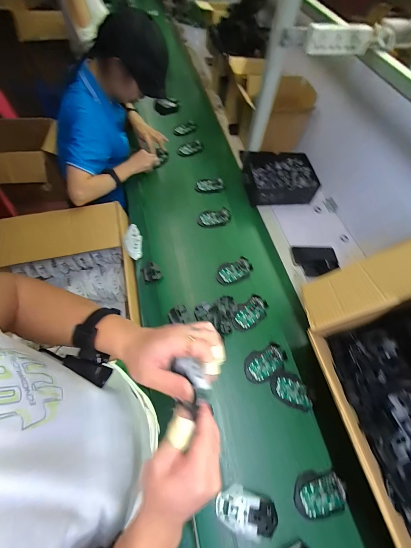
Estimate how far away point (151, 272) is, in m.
0.723
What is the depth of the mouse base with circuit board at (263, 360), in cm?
62.0
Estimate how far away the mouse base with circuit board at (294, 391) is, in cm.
59.9
